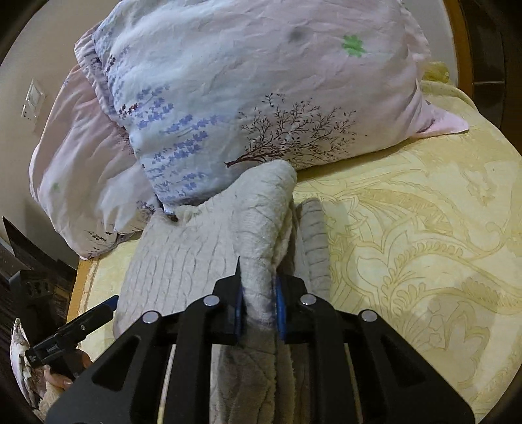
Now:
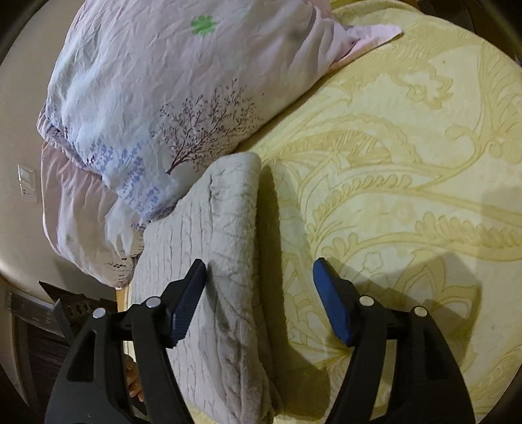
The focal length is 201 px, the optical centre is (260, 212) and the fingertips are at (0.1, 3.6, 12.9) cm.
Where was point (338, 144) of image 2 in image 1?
[417, 208]
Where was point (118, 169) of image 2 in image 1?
[165, 133]
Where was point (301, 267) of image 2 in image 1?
[376, 304]
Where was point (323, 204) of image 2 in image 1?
[402, 254]
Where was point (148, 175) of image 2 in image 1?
[200, 157]
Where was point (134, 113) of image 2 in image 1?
[232, 81]
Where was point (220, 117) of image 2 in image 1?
[321, 136]
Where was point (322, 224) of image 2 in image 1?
[400, 271]
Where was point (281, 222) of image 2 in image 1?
[359, 260]
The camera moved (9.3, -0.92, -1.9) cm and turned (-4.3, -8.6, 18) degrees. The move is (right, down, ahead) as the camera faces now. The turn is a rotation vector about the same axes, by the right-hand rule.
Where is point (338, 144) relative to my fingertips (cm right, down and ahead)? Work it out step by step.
Same point in image 1: (417, 208)
Lens distortion: too large to triangulate
Depth by eye ≈ 13.5 cm
Right of the camera ≈ 5.7 cm
Down from the camera ≈ -5.0 cm
From the fingertips = (right, down, depth) − fingertips = (5.7, -5.0, 13.5) − (0.1, 3.6, 12.9) = (5.6, -8.6, 0.6) cm
Between the fingers? no
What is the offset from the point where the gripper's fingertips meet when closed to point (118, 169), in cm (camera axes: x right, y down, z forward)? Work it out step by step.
Same point in image 1: (165, 133)
Lens distortion: too large to triangulate
Depth by eye ≈ 21.7 cm
Right of the camera ≈ -19.2 cm
Down from the camera ≈ -5.8 cm
From the fingertips = (right, down, depth) − fingertips = (-19.2, -5.8, 21.7) − (0.1, 3.6, 12.9) = (-19.3, -9.4, 8.8) cm
Between the fingers? no
